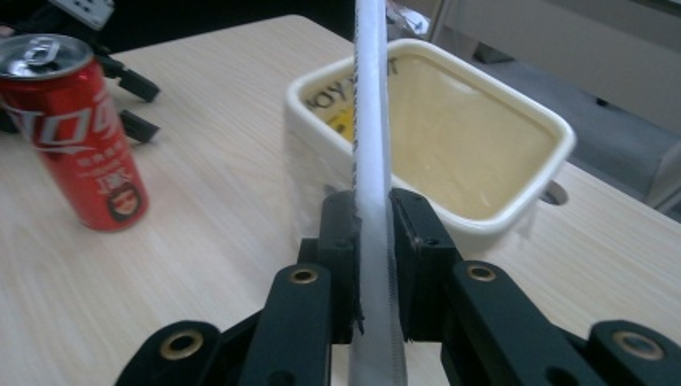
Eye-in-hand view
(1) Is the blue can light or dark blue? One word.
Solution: Red
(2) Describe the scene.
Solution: A black gripper holds a long, thin white item upright over a light wooden table. Behind it is an open cream tub, and a red drink can stands to the left. Part of some other black equipment is visible near the can.
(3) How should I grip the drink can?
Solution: Gently, keeping it upright.
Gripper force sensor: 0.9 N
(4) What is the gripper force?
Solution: 0.9 N
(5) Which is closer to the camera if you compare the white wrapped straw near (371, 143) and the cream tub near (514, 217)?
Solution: The white wrapped straw
